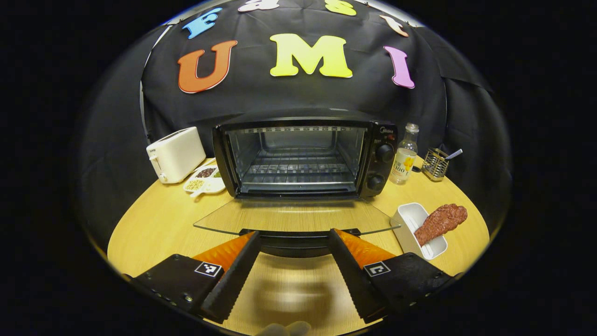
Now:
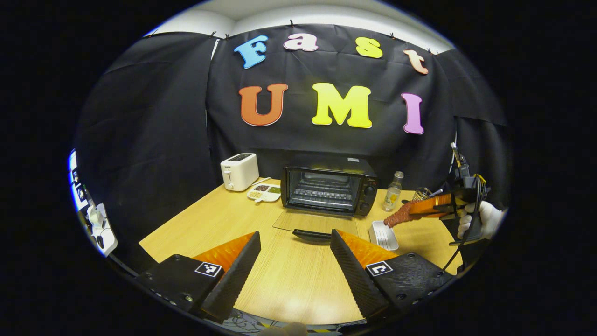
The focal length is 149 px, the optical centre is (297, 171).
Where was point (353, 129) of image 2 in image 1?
[329, 80]
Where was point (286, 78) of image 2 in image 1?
[236, 35]
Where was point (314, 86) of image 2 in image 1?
[272, 37]
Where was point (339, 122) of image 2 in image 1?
[309, 71]
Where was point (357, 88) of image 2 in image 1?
[328, 37]
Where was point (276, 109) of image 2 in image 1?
[222, 67]
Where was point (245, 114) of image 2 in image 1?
[183, 82]
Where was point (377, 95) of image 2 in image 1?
[354, 46]
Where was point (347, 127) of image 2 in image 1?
[320, 77]
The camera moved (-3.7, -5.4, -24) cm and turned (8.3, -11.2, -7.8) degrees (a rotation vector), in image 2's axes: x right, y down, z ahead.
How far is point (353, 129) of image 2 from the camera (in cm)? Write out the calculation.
Match in image 1: (329, 80)
Lens distortion: too large to triangulate
Depth by eye ≈ 72.0 cm
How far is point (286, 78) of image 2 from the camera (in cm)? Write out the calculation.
Match in image 1: (236, 35)
Lens distortion: too large to triangulate
Depth by eye ≈ 69.1 cm
